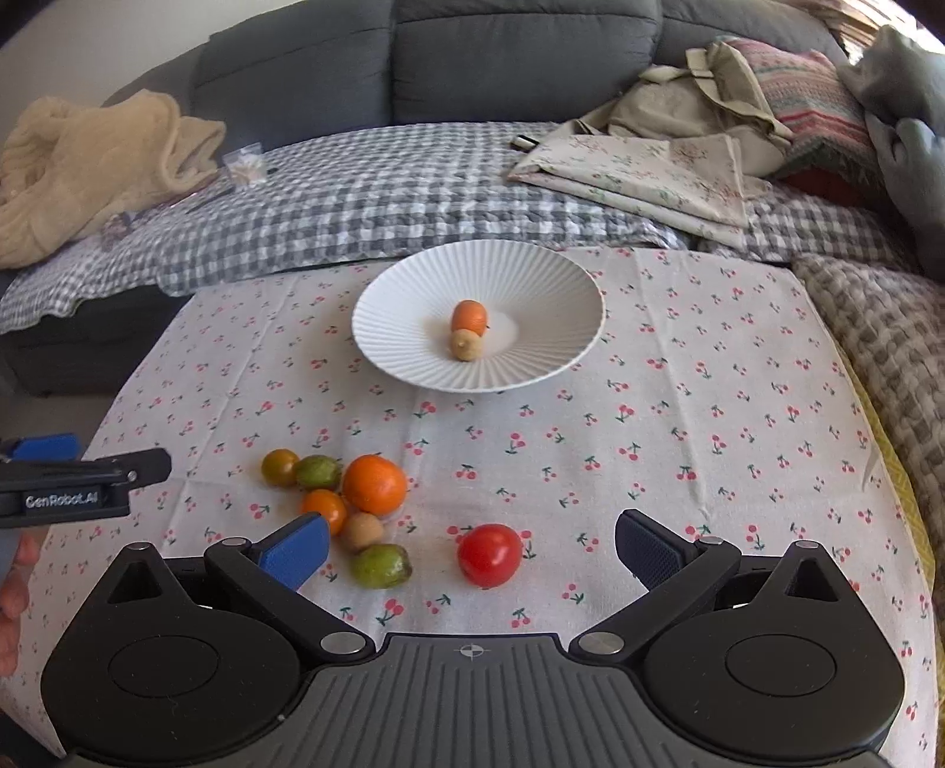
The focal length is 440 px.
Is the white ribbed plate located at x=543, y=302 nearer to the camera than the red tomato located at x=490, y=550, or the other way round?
red tomato
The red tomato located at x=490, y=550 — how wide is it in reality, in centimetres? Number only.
3.7
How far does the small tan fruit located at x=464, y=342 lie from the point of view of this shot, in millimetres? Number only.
349
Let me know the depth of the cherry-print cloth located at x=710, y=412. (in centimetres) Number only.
31.6
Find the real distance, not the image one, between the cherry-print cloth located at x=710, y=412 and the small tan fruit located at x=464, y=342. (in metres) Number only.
0.206
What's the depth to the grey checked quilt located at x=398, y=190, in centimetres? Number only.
51.5
